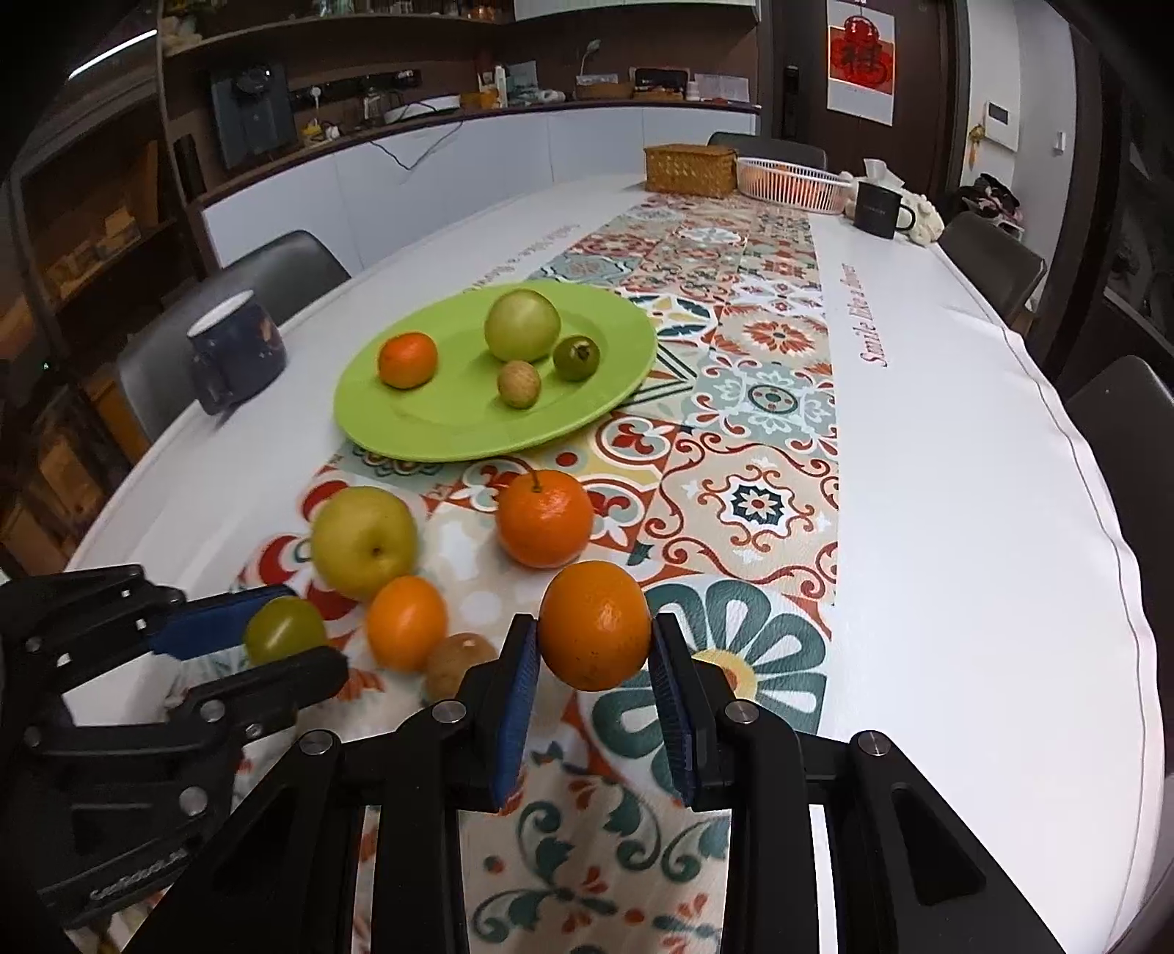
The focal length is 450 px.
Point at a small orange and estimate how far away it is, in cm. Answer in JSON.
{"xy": [593, 617], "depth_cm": 10.7}
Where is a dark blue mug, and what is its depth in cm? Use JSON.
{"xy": [238, 352], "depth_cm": 29.0}
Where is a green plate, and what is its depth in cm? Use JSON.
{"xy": [450, 419], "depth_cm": 25.8}
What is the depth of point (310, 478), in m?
0.24
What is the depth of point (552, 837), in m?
0.12
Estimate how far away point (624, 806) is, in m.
0.13
